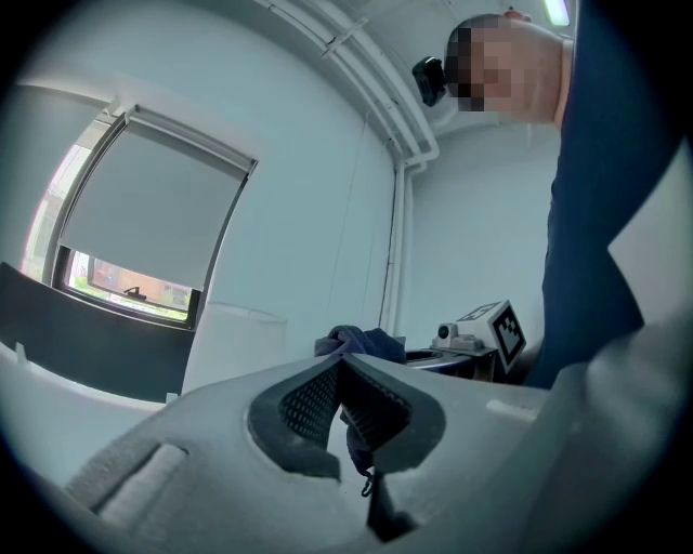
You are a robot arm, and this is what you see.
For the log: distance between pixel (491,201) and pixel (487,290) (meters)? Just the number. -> 0.802
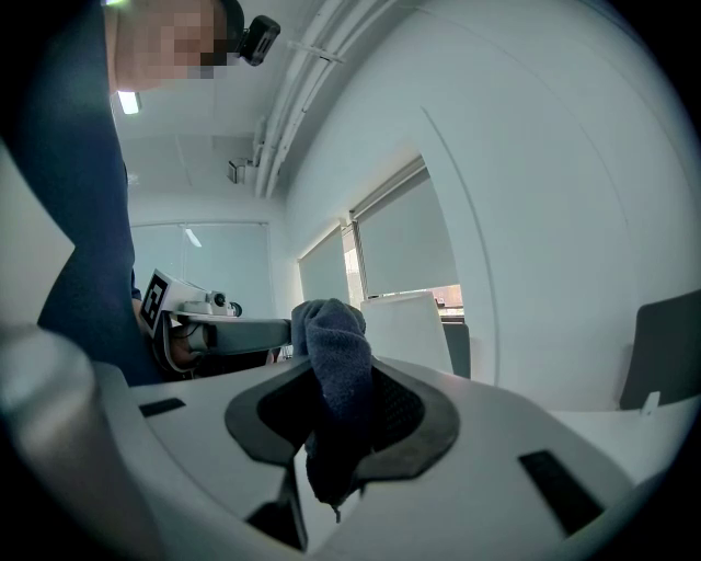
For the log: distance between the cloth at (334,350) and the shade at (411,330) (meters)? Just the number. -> 0.148
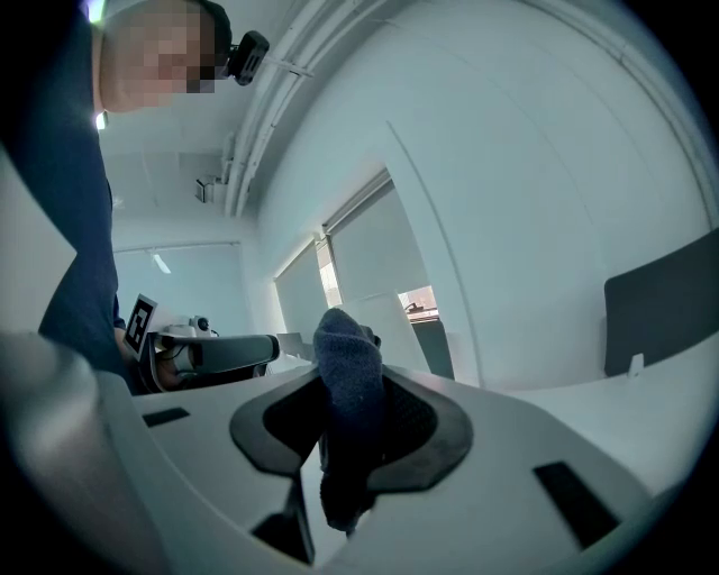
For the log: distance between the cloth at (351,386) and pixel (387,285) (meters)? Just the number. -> 0.873
